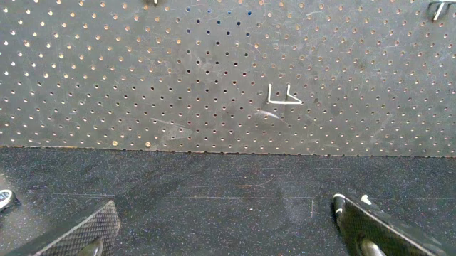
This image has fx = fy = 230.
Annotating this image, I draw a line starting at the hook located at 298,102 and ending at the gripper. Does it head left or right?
Left

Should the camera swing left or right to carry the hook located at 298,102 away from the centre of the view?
Left

